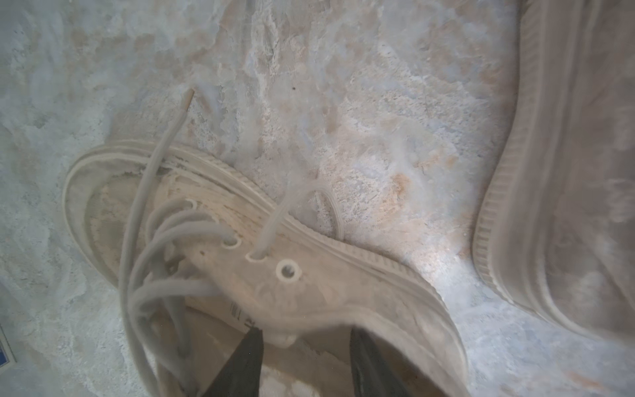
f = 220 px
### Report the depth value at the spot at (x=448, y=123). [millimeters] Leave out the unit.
136

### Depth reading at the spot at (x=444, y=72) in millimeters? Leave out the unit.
133

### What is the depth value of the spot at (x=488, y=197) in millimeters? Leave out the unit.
136

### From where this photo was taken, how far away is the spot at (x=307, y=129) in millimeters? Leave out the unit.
146

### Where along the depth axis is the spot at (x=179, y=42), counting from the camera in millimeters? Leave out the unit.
146

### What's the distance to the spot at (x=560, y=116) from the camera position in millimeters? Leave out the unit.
111

